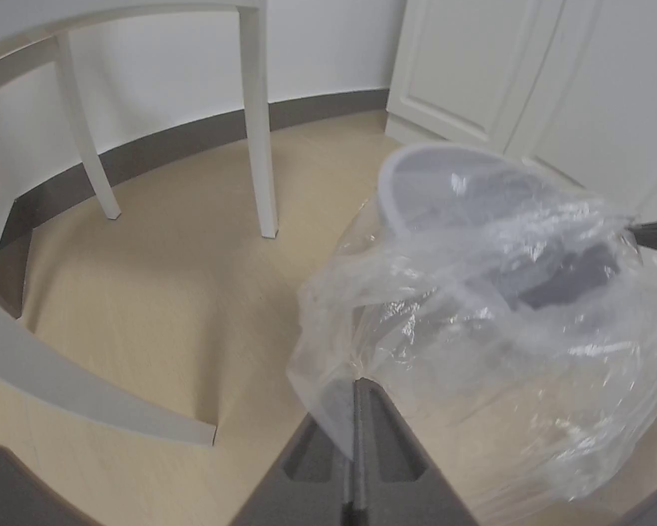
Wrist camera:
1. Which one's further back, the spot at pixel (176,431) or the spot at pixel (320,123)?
The spot at pixel (320,123), it's more distant.
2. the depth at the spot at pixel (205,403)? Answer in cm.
The camera is 28.0 cm from the spot at pixel (205,403).
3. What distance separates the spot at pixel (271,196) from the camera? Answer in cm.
40.1 cm or so.
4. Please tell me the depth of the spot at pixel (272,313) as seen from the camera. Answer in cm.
Estimated at 36.6 cm.
